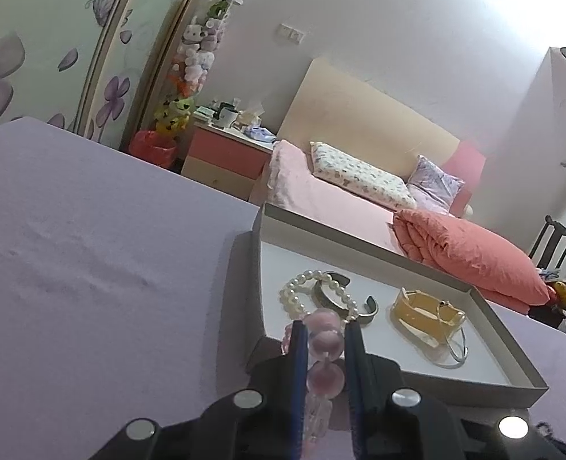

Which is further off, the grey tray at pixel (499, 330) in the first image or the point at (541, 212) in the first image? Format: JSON {"value": "point at (541, 212) in the first image"}
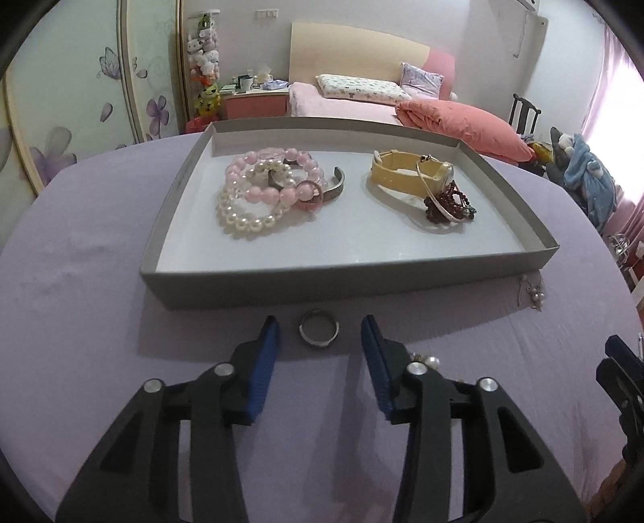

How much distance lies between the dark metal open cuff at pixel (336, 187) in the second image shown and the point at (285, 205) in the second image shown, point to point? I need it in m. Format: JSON {"value_m": 0.04}
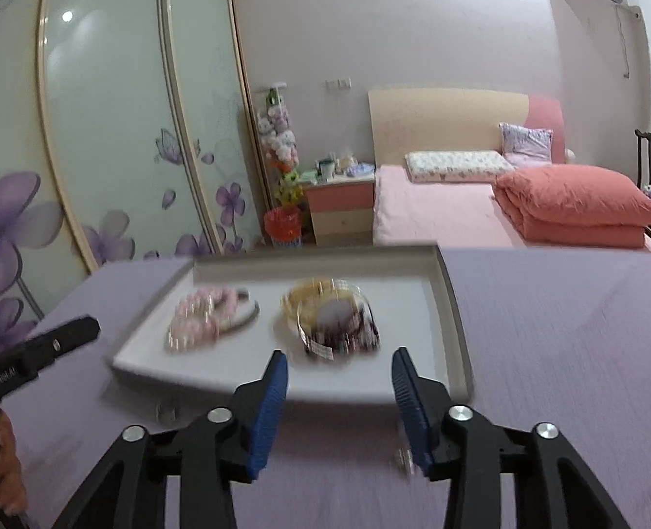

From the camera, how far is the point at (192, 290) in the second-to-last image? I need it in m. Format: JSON {"value_m": 0.11}
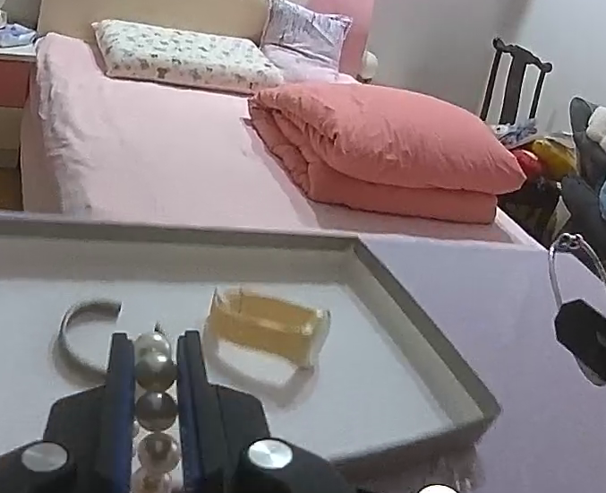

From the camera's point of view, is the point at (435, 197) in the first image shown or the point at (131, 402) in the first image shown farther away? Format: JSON {"value": "point at (435, 197) in the first image shown"}
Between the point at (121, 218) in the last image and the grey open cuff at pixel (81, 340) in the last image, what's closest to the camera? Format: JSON {"value": "grey open cuff at pixel (81, 340) in the last image"}
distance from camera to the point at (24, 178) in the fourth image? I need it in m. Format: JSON {"value_m": 1.47}
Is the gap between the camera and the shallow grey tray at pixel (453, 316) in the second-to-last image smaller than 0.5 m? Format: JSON {"value": true}
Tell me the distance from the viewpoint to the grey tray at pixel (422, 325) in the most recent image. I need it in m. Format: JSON {"value_m": 0.40}
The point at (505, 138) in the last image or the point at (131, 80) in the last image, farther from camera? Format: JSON {"value": "point at (505, 138) in the last image"}
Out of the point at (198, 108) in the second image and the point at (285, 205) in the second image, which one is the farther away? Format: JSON {"value": "point at (198, 108) in the second image"}
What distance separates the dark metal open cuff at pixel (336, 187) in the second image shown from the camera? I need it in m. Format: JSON {"value_m": 0.19}
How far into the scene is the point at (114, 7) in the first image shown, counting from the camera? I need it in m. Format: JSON {"value_m": 1.03}
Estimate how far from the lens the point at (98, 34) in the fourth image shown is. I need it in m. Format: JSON {"value_m": 1.75}
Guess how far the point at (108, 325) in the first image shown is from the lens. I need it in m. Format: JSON {"value_m": 0.19}
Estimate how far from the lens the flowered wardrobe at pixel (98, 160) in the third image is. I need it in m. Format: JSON {"value_m": 0.83}
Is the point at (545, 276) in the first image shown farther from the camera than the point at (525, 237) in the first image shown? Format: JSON {"value": false}
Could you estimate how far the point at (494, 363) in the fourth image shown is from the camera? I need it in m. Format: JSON {"value_m": 0.44}
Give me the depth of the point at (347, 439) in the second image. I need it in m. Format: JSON {"value_m": 0.09}
